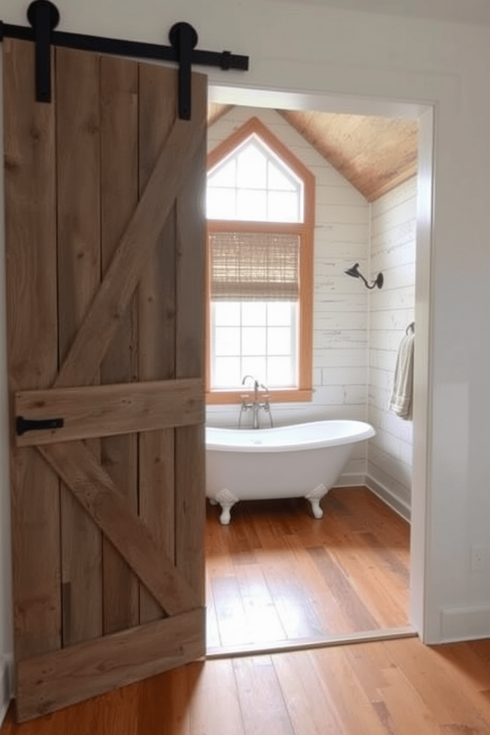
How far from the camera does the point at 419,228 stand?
2066mm

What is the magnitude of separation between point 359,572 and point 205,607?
111cm

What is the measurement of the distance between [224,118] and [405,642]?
12.4 feet

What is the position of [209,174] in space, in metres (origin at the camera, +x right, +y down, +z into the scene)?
(-0.30, -1.60, 3.93)

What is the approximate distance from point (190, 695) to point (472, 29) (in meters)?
2.85

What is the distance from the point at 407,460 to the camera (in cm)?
343

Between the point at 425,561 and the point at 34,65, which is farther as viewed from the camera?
the point at 425,561

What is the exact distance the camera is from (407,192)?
3.40m

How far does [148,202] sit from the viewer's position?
1.74 meters

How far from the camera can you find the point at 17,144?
1.60 metres

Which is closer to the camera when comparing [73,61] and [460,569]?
[73,61]

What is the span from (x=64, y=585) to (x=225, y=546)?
1430mm

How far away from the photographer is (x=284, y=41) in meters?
1.84

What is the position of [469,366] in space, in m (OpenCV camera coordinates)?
(0.96, 0.00, 2.03)

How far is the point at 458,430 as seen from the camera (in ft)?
6.69

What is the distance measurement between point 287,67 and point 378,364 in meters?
2.56

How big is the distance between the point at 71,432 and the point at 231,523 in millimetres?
1943

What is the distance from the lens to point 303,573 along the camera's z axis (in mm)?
2658

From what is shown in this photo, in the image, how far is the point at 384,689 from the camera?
5.81 ft

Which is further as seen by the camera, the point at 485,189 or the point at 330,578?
the point at 330,578

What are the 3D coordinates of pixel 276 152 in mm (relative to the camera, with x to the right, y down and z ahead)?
(264, -1789, 3945)

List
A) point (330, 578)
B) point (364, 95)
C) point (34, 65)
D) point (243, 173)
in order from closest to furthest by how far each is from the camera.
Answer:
point (34, 65)
point (364, 95)
point (330, 578)
point (243, 173)

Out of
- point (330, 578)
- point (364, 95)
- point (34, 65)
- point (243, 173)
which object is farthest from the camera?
point (243, 173)
